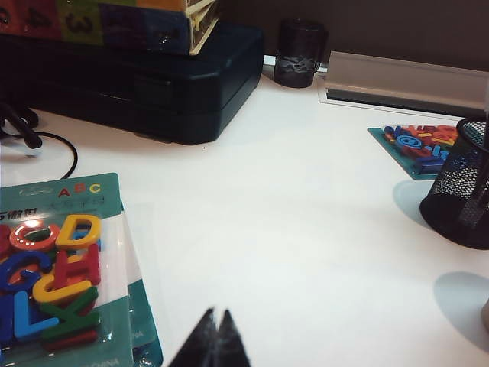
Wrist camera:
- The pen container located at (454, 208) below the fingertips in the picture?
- no
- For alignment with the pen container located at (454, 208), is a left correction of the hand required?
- no
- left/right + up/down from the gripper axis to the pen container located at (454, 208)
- right: 20.1 centimetres, then down: 10.2 centimetres
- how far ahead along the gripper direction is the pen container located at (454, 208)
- 21.7 centimetres
